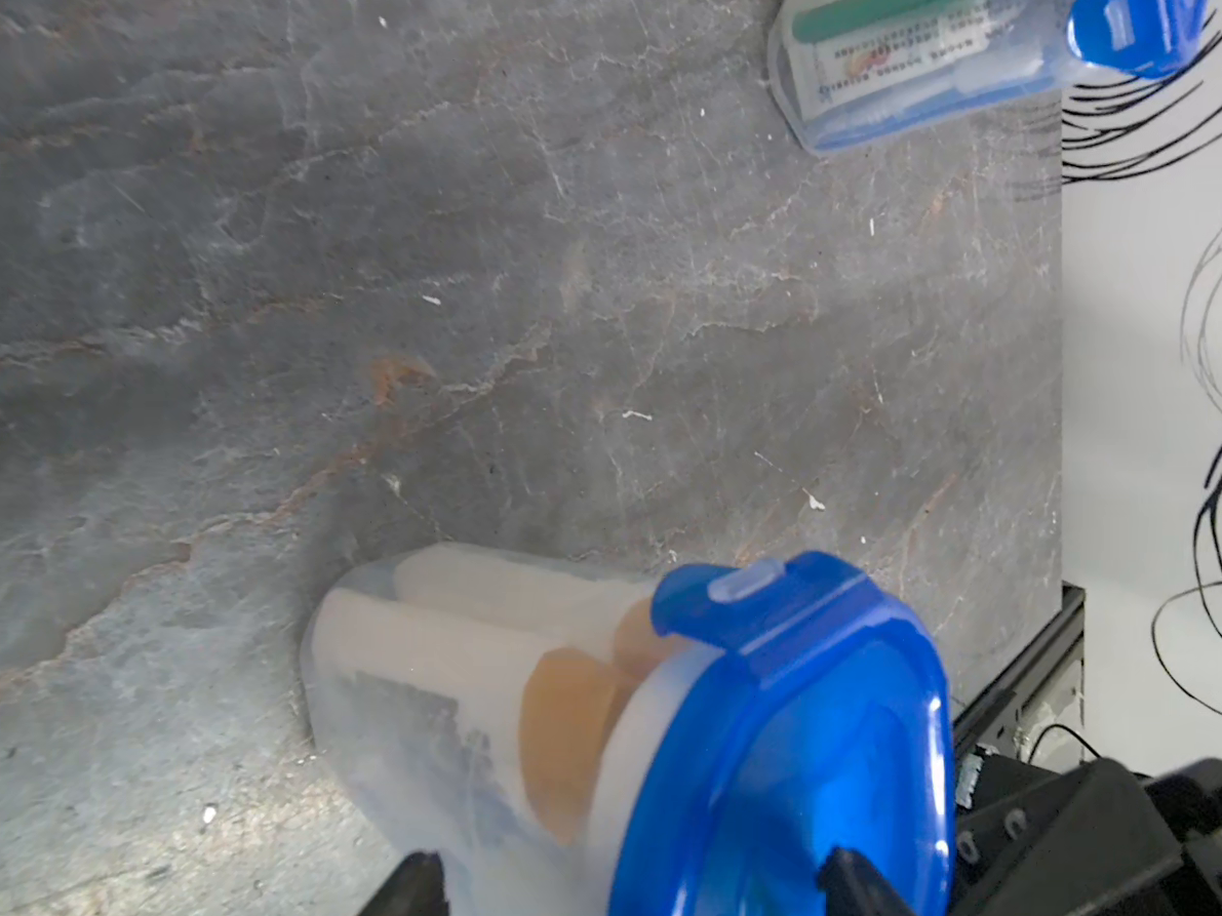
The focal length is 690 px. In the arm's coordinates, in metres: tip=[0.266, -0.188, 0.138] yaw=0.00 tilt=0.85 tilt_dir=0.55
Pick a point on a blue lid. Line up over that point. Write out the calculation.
Blue lid: pixel (782, 768)
Going straight down, the gripper lands at: (631, 874)
Gap right in the picture ≈ 0.014 m
Gap up in the picture ≈ 0.014 m
Picture right, in the arm's axes = (cos(yaw), sin(yaw)) = (cos(0.00), sin(0.00)) = (1.000, 0.000)
Picture up, in the arm's axes = (-sin(yaw), cos(yaw)) = (0.000, 1.000)
Move = gap right × picture right + gap up × picture up = 0.014 × (1.000, 0.000) + 0.014 × (0.000, 1.000) = (0.014, 0.014) m
Target = tip + move = (0.266, -0.188) + (0.014, 0.014) = (0.280, -0.174) m
Length of the move = √(0.014² + 0.014²) = 0.01980 m
Lined up before the move (within 0.02 m)? 0.01980 < 0.02, so yes
